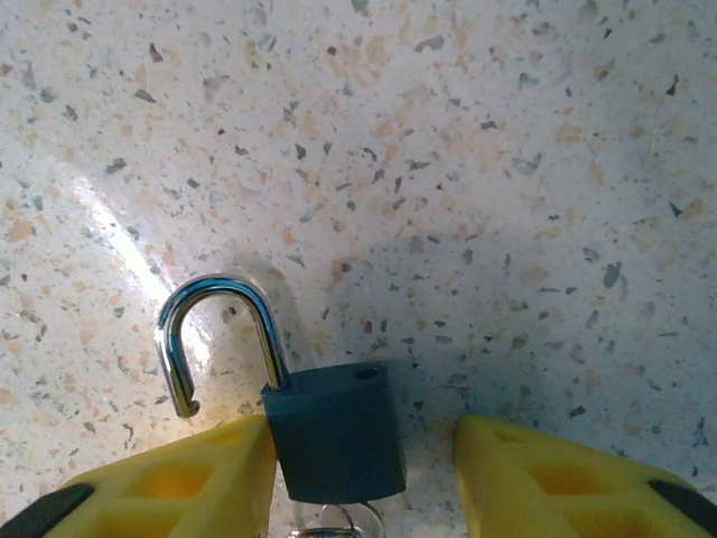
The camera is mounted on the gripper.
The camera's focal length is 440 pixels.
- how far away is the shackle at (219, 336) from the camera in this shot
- Approx. 0.090 m
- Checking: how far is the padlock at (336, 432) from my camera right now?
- Approx. 0.080 m
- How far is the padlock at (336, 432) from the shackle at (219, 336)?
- Approx. 0.031 m
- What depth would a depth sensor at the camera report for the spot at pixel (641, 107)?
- Approx. 0.077 m
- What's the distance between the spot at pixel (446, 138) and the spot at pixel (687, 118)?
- Approx. 0.042 m
